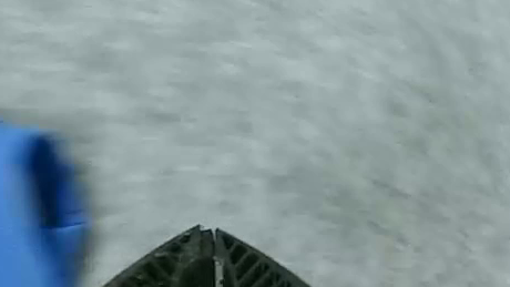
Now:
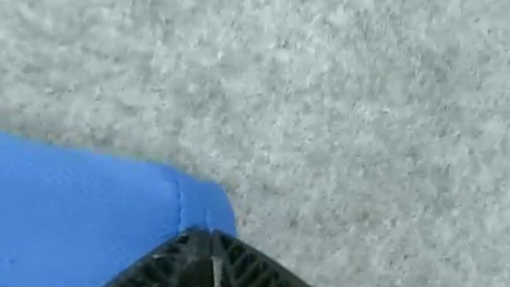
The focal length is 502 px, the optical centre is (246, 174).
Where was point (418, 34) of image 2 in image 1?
out of view
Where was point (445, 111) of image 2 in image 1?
[292, 38]
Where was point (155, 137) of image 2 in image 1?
[69, 93]
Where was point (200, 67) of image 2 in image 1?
[91, 37]
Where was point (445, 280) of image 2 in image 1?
[317, 165]
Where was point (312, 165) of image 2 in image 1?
[192, 95]
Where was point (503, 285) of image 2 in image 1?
[368, 163]
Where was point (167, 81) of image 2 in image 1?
[70, 52]
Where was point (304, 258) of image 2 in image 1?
[199, 163]
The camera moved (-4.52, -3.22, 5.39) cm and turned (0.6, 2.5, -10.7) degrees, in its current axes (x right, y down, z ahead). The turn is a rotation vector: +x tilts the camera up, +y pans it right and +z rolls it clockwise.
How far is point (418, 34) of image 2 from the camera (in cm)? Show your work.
Match in image 1: out of view, so can't triangulate
Depth by eye ~ 16.5 cm
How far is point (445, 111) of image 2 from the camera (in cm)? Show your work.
Match in image 1: (292, 38)
Lens distortion: small
Without the rotation = (292, 38) rotated by (-0.6, -2.5, 10.7) degrees = (294, 53)
Parallax in x = 294 - 445 = -151 px
Pixels from centre = 294 - 246 = 48 px
Depth = (focal length * move right - pixels from centre * move ahead) / parallax = (502 * (-4.52) - 48 * 5.39) / (-151) = (-2269.04 - 258.72) / (-151) = -2527.76 / (-151) = 16.7 cm
